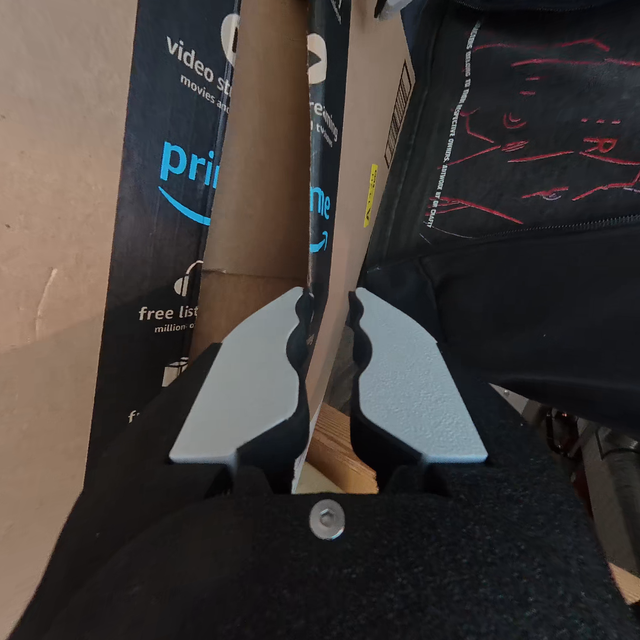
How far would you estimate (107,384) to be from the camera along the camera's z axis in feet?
0.430

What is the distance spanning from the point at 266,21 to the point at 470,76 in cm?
18.0

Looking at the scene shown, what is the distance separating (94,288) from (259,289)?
0.087 m

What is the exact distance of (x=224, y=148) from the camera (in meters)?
0.134

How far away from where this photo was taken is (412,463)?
0.063 meters

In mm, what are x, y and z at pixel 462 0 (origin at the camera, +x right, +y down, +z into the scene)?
(99, -223, 200)

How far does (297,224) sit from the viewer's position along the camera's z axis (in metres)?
0.194

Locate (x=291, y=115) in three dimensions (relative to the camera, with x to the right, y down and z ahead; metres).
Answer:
(-0.015, -0.111, 0.160)

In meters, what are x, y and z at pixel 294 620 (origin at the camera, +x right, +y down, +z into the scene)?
(-0.003, 0.040, 0.041)

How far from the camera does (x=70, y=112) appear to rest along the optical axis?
0.090m

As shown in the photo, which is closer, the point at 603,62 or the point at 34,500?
the point at 34,500

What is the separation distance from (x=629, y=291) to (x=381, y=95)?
209mm

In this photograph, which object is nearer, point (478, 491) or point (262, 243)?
point (478, 491)

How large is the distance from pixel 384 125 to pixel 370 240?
95mm

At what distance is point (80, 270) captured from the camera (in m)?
0.109

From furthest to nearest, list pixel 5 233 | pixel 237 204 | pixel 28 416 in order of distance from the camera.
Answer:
pixel 237 204
pixel 28 416
pixel 5 233

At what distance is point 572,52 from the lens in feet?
0.599

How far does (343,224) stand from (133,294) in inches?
5.73

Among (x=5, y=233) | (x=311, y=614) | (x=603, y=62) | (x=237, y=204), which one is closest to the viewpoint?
(x=311, y=614)

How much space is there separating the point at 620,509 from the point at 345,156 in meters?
3.558

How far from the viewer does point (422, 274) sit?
0.860ft

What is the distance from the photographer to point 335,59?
0.400ft

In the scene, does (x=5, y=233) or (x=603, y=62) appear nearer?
(x=5, y=233)
